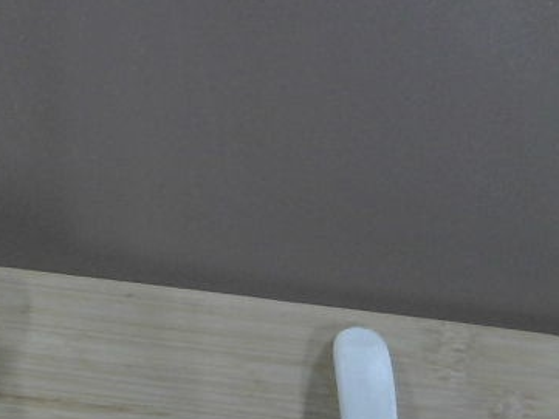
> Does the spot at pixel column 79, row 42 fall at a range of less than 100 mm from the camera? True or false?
False.
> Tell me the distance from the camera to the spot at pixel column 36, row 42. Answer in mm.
240 mm from the camera.
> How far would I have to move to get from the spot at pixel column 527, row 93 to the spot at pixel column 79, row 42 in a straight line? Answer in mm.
Somewhere around 155 mm.
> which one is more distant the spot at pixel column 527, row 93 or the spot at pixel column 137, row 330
The more distant is the spot at pixel column 527, row 93.
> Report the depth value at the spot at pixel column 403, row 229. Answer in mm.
The spot at pixel column 403, row 229 sits about 249 mm away.
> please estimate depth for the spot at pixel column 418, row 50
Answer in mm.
Somewhere near 259 mm.
